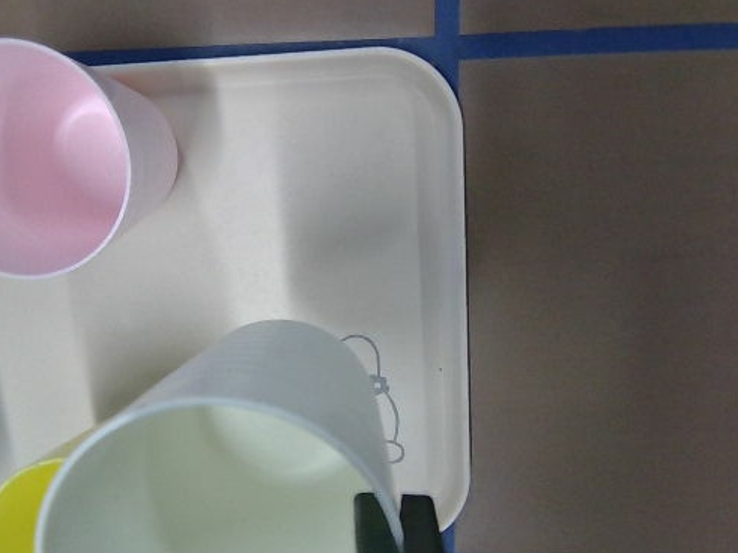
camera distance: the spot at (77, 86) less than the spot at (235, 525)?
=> No.
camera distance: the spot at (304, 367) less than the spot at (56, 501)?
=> No.
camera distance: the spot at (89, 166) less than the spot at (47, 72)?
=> No.
